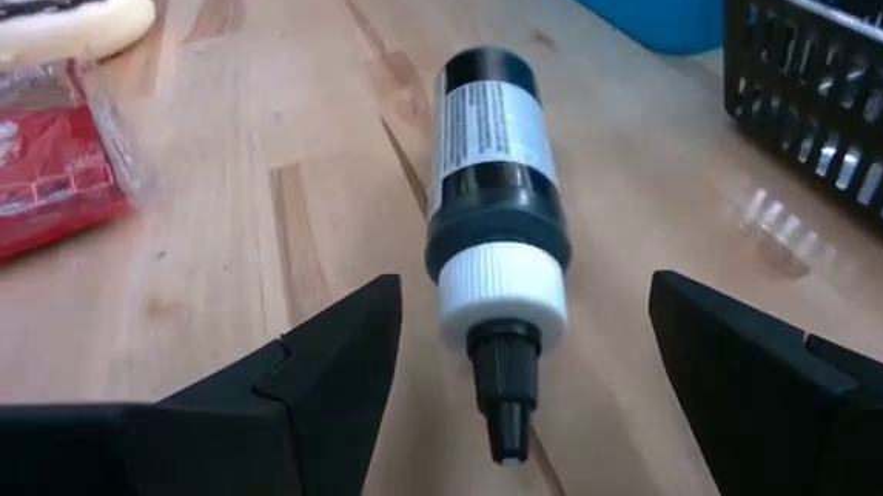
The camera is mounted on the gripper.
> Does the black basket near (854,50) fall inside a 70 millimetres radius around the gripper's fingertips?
no
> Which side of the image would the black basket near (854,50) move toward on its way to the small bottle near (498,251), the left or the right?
left
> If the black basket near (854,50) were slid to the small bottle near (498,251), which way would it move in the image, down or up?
down
